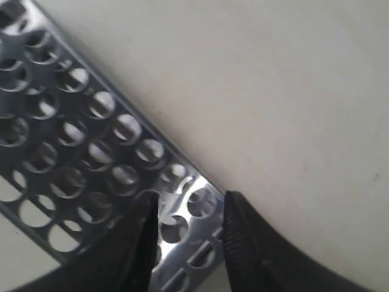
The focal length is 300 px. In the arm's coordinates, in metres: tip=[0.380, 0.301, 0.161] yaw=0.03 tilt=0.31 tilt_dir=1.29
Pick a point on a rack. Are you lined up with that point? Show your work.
Rack: at (92, 134)
Going straight down, the gripper lands at: (178, 169)
Gap right in the picture ≈ -0.059 m
Gap up in the picture ≈ 0.024 m
Picture right, in the arm's axes = (cos(yaw), sin(yaw)) = (cos(0.03), sin(0.03)) = (1.000, 0.030)
Picture up, in the arm's axes = (-sin(yaw), cos(yaw)) = (-0.030, 1.000)
Move = gap right × picture right + gap up × picture up = -0.059 × (1.000, 0.030) + 0.024 × (-0.030, 1.000) = (-0.060, 0.022) m
New position = tip + move = (0.380, 0.301) + (-0.060, 0.022) = (0.320, 0.323) m
Distance to move = √((-0.060)² + 0.022²) = 0.064 m
Lined up (within 0.02 m)? 0.064 ≥ 0.02, so no
